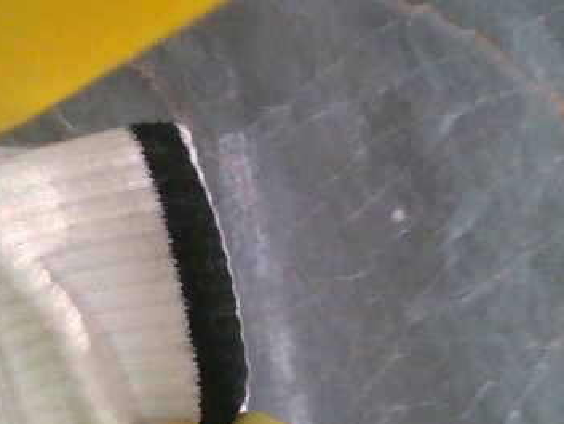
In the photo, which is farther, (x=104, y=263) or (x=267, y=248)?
(x=267, y=248)

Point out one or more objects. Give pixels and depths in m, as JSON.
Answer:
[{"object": "worktop", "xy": [475, 284], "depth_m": 0.150}]

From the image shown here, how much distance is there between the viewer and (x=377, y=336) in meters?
0.14

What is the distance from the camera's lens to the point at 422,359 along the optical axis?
0.457ft

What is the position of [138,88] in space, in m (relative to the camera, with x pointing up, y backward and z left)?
(0.024, -0.120, 0.028)

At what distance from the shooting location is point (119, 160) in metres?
0.09

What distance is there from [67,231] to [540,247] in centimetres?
12.1

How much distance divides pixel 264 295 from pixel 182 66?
48mm

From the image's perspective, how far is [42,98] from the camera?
11.4 cm

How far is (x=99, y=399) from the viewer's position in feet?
0.28

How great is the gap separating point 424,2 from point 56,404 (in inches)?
5.01

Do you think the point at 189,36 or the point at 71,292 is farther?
the point at 189,36

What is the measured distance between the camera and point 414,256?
0.471 feet

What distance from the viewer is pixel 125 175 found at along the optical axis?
8.8cm

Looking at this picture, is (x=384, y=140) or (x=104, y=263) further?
(x=384, y=140)

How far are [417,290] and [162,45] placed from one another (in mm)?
76

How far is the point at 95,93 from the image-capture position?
0.12 meters

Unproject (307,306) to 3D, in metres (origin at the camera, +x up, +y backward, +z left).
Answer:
(-0.019, -0.128, -0.005)
